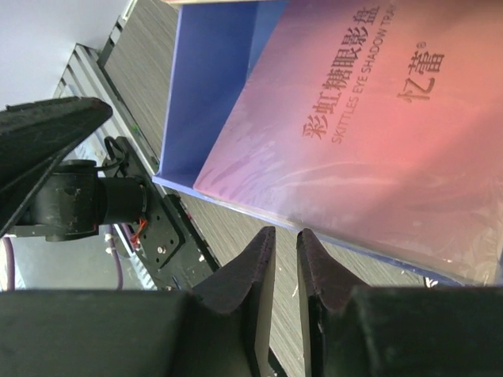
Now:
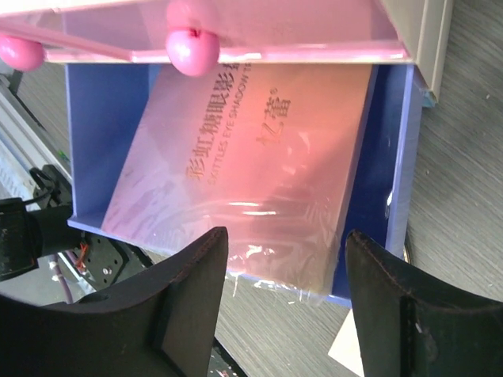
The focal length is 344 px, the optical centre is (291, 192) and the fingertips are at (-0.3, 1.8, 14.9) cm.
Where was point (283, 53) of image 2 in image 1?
out of view
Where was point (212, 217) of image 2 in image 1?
[335, 180]
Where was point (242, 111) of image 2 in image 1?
[379, 66]
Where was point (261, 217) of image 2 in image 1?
[403, 183]
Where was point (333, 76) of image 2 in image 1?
out of view
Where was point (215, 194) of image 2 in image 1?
[340, 154]
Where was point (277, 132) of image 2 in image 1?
[426, 88]
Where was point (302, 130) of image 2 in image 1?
[460, 86]
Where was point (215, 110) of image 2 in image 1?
[344, 65]
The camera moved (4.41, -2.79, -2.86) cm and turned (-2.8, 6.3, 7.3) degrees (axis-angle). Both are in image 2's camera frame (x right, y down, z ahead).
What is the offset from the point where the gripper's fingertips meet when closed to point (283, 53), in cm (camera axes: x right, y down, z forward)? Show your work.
Match in image 1: out of view, so can't triangulate
Depth by eye ≈ 14.2 cm
Right of the camera = (x − centre x) × depth ÷ focal length = (283 − 291) × 14.2 ÷ 344 = -0.3 cm
Down from the camera = (y − centre y) × depth ÷ focal length = (53 − 192) × 14.2 ÷ 344 = -5.7 cm
Offset = (right, down, depth) − fingertips = (-0.3, -5.7, 14.2) − (-0.3, 1.8, 14.9) = (0.0, -7.5, -0.7) cm
Between the fingers? no
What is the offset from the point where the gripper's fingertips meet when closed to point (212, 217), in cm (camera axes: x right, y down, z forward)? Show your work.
Match in image 1: (335, 180)
Lens distortion: small
Corrected for the turn = (335, 180) rotated by (2.8, -6.3, -7.3) degrees = (294, 160)
Shift in x = 294 − 212 = 82 px
Pixels from centre = 294 − 291 = 3 px
Depth = (focal length × move right − pixels from centre × move ahead) ÷ shift = (344 × 4.41 − 3 × (-2.86)) ÷ 82 = (1517.04 − (-8.58)) ÷ 82 = 1525.62 ÷ 82 = 18.6 cm
Right of the camera = (x − centre x) × depth ÷ focal length = (212 − 291) × 18.6 ÷ 344 = -4.3 cm
Down from the camera = (y − centre y) × depth ÷ focal length = (217 − 192) × 18.6 ÷ 344 = 1.4 cm
Offset = (right, down, depth) − fingertips = (-4.3, 1.4, 18.6) − (-0.3, 1.8, 14.9) = (-4.0, -0.4, 3.7) cm
Between the fingers? no
